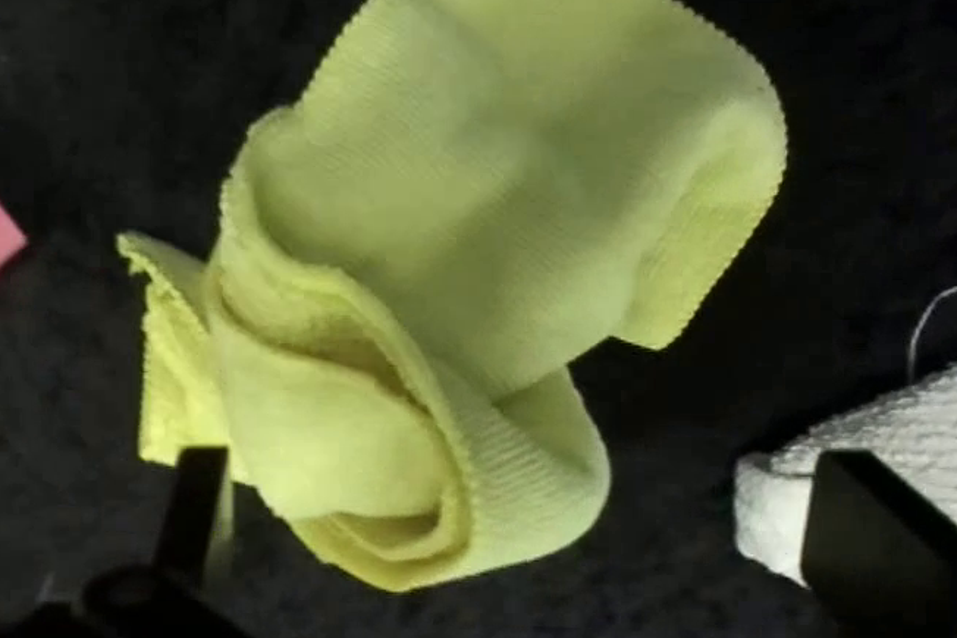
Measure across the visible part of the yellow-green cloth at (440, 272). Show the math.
Actual size ≈ 10.5 cm
Edges: (284, 107), (604, 445)
Size in the image = sqrt((604 - 284)^2 + (445 - 107)^2) = 465 px
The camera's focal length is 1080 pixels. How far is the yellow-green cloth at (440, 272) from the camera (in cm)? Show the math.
Depth = focal length * actual size / size in the image = 1080 * 10.5 / 465 = 24.4 cm
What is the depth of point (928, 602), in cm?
13.0
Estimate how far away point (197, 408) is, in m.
0.295
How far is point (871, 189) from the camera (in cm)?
29.3
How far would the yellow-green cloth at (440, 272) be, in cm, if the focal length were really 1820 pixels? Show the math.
Depth = focal length * actual size / size in the image = 1820 * 10.5 / 465 = 41.1 cm
